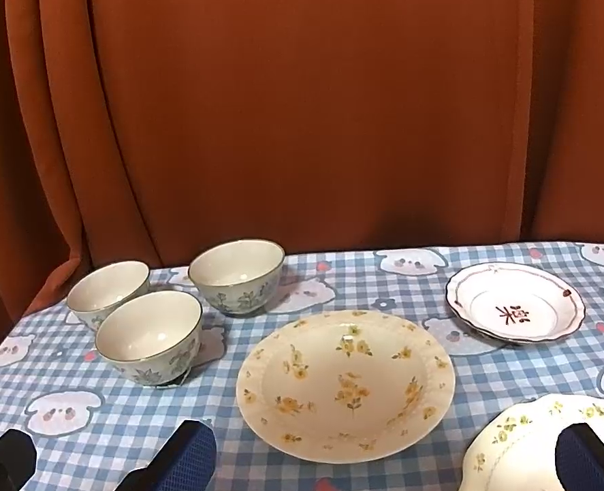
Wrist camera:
Along the viewing direction, how far away is the spot at [134, 23]? Tell me briefly.

Roughly 49.7 cm.

What's the distance between the spot at [412, 56] and the spot at [533, 70]? Tell me briefly.

Close to 18.2 cm.

what depth is the spot at [600, 46] at
Tell me briefly.

Maybe 45.2 cm.

